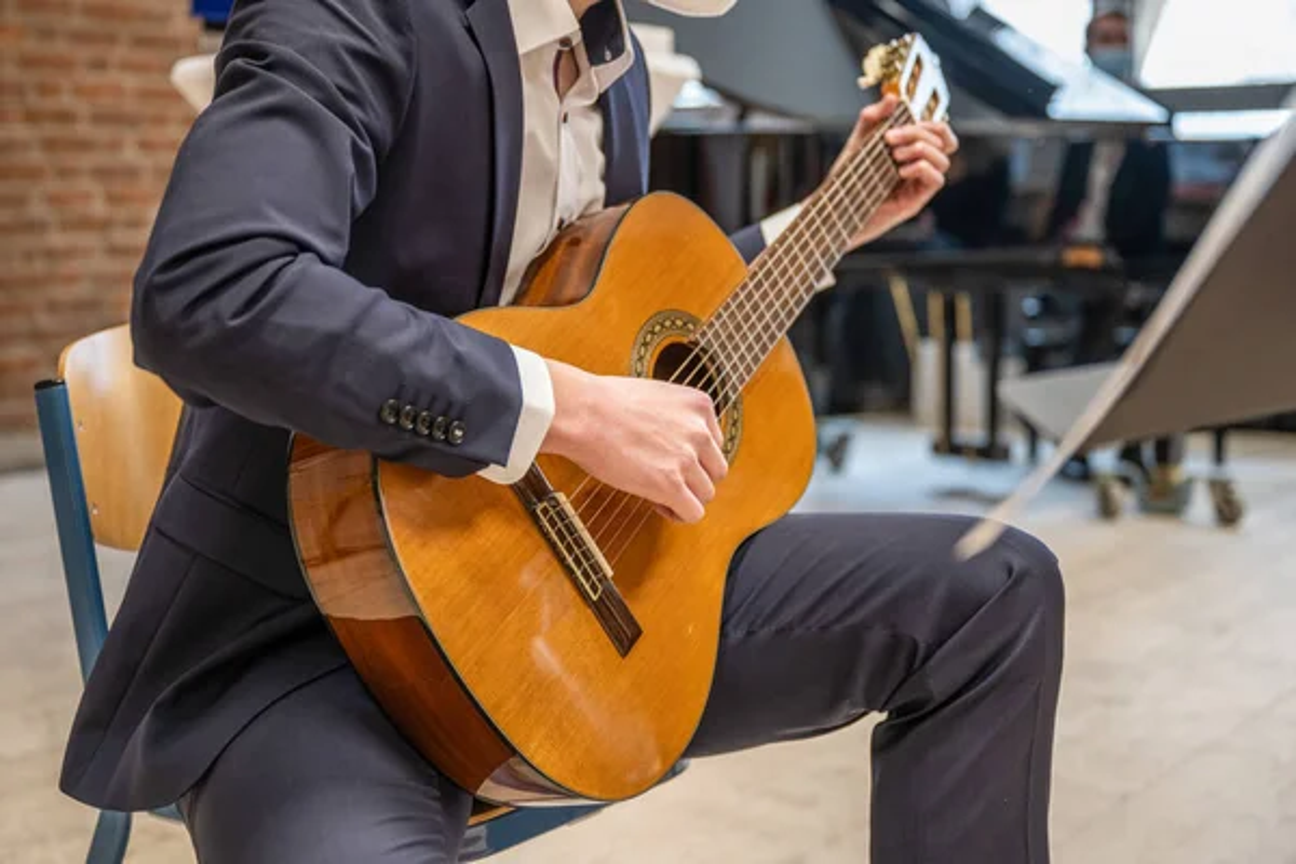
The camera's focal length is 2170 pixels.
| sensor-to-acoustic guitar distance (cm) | 188 |
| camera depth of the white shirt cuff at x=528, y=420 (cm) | 177 |
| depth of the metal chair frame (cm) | 215 |
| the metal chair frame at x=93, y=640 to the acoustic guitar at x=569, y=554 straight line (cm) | 56 |
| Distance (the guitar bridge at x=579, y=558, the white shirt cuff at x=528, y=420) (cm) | 18 |
